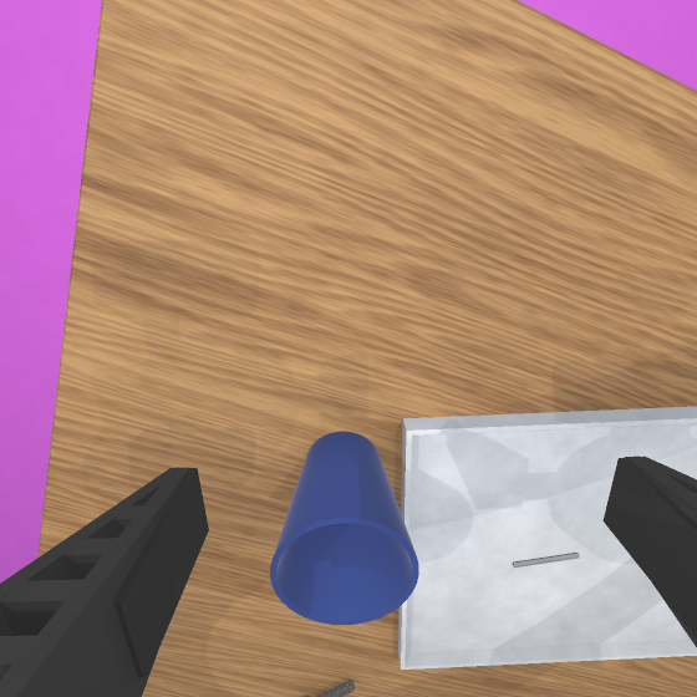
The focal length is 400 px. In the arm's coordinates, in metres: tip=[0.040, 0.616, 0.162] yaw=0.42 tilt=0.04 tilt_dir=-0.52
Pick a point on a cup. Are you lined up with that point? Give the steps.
Cup: pixel (344, 554)
Spot straight below the gripper: (363, 300)
Error right in the picture ≈ -0.015 m
Error up in the picture ≈ -0.132 m
Picture right, in the arm's axes = (cos(yaw), sin(yaw)) = (cos(0.42), sin(0.42)) = (0.913, 0.408)
Picture up, in the arm's axes = (-sin(yaw), cos(yaw)) = (-0.408, 0.913)
Move = error right × picture right + error up × picture up = -0.015 × (0.913, 0.408) + (-0.132) × (-0.408, 0.913) = (0.040, -0.127) m
New position = tip + move = (0.040, 0.616) + (0.040, -0.127) = (0.080, 0.489) m
Distance to move = √(0.040² + (-0.127)²) = 0.133 m
Lined up (within 0.02 m)? 0.133 ≥ 0.02, so no
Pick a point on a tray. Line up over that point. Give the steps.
Tray: pixel (528, 517)
Spot straight below the gripper: (363, 300)
Error right in the picture ≈ 0.110 m
Error up in the picture ≈ -0.154 m
Picture right, in the arm's axes = (cos(yaw), sin(yaw)) = (cos(0.42), sin(0.42)) = (0.913, 0.408)
Picture up, in the arm's axes = (-sin(yaw), cos(yaw)) = (-0.408, 0.913)
Move = error right × picture right + error up × picture up = 0.110 × (0.913, 0.408) + (-0.154) × (-0.408, 0.913) = (0.163, -0.096) m
New position = tip + move = (0.040, 0.616) + (0.163, -0.096) = (0.203, 0.520) m
Distance to move = √(0.163² + (-0.096)²) = 0.189 m
Already lined up (within 0.02 m)? 0.189 ≥ 0.02, so no
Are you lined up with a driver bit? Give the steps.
Driver bit: pixel (545, 559)
Spot straight below the gripper: (363, 300)
Error right in the picture ≈ 0.127 m
Error up in the picture ≈ -0.192 m
Picture right, in the arm's axes = (cos(yaw), sin(yaw)) = (cos(0.42), sin(0.42)) = (0.913, 0.408)
Picture up, in the arm's axes = (-sin(yaw), cos(yaw)) = (-0.408, 0.913)
Move = error right × picture right + error up × picture up = 0.127 × (0.913, 0.408) + (-0.192) × (-0.408, 0.913) = (0.194, -0.123) m
New position = tip + move = (0.040, 0.616) + (0.194, -0.123) = (0.234, 0.493) m
Distance to move = √(0.194² + (-0.123)²) = 0.230 m
Lined up (within 0.02 m)? 0.230 ≥ 0.02, so no
